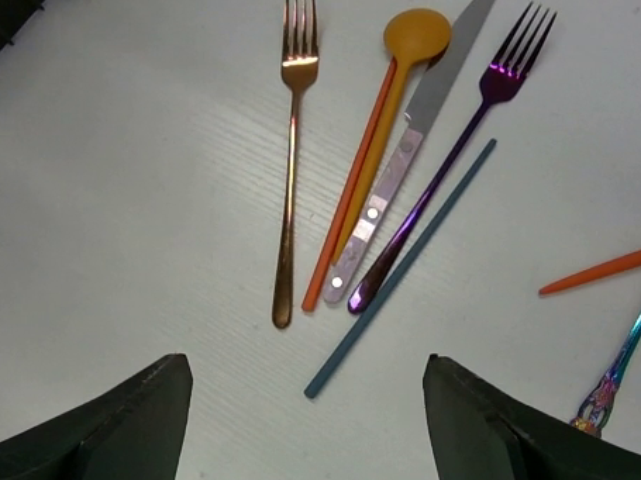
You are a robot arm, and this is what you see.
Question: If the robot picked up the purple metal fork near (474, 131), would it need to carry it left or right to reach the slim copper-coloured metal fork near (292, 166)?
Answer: left

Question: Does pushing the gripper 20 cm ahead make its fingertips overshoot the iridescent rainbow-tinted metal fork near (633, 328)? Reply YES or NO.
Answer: YES

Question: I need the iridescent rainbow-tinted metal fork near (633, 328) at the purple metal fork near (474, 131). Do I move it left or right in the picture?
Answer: left

